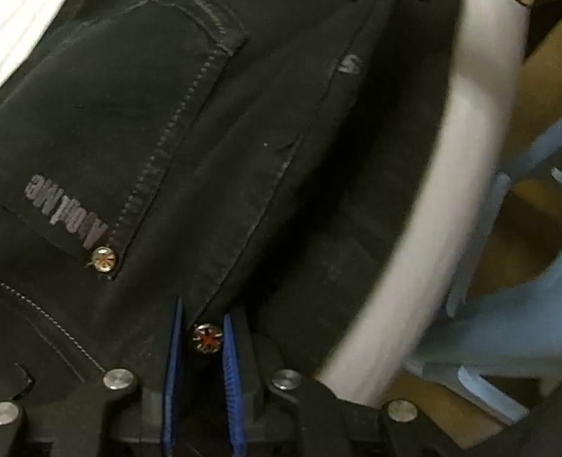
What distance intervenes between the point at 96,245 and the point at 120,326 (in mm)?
33

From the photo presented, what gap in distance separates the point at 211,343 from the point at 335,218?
0.06m

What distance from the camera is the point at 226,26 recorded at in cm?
15.3

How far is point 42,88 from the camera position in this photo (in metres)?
0.14

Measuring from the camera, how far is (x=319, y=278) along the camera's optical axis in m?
0.13

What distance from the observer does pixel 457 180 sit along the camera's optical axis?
0.460 feet

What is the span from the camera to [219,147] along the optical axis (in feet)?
0.47

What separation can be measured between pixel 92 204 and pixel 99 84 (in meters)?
0.06

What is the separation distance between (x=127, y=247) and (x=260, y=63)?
96mm

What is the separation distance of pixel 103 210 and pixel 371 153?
4.26 inches

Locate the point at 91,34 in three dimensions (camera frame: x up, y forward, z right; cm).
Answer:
(9.5, 14.9, -8.9)

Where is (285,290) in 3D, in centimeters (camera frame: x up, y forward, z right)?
(-2.2, 13.2, 0.2)

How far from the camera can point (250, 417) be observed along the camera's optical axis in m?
0.08

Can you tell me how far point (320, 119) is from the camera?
129 mm

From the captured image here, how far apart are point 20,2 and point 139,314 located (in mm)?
247

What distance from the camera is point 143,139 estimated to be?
0.475 ft

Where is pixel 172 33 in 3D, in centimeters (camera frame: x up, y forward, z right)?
(9.0, 15.2, -4.7)

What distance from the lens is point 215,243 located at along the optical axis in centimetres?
12.9
